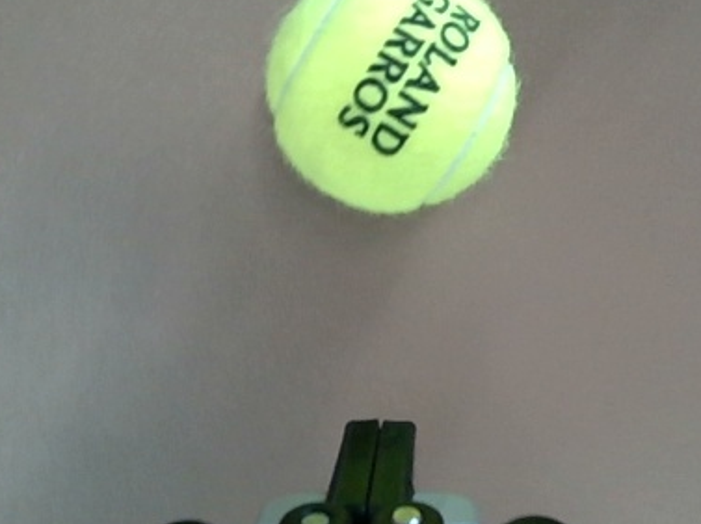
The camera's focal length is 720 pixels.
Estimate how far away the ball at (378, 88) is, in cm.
18.0
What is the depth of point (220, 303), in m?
0.230
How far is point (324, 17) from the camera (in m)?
0.171
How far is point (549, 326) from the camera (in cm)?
25.7
